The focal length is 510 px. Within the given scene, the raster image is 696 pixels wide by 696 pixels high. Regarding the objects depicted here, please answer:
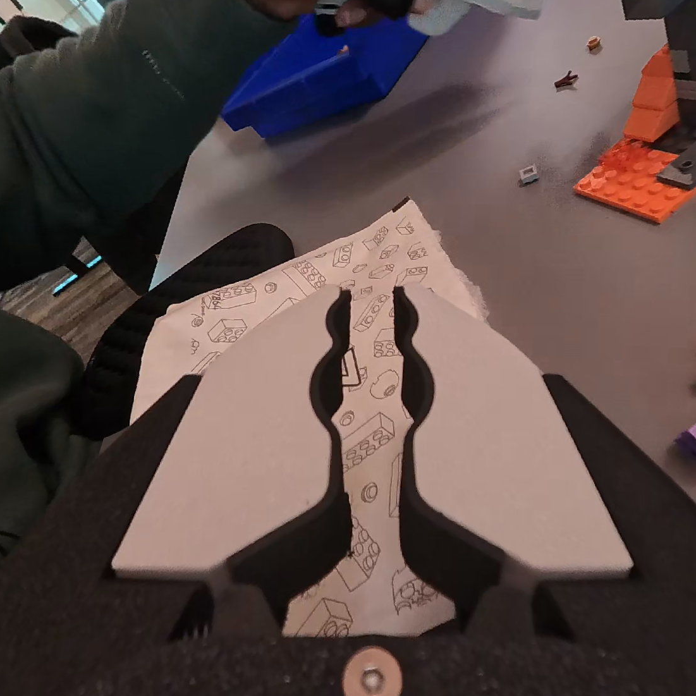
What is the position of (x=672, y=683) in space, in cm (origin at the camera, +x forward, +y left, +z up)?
(5.3, -3.4, -3.5)

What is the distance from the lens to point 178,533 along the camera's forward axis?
0.229ft

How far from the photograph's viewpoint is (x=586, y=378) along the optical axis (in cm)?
17.1

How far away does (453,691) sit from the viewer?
0.05m

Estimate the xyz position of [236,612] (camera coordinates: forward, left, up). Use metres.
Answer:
(0.060, 0.012, -0.030)

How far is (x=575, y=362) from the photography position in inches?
6.98

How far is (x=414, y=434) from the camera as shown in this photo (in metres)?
0.08

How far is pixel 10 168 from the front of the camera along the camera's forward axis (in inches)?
14.95

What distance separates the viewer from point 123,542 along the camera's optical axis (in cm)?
6.9

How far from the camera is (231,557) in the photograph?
0.07m

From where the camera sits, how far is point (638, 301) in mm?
177

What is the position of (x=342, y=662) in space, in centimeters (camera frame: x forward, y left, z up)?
(5.3, 0.0, -3.1)
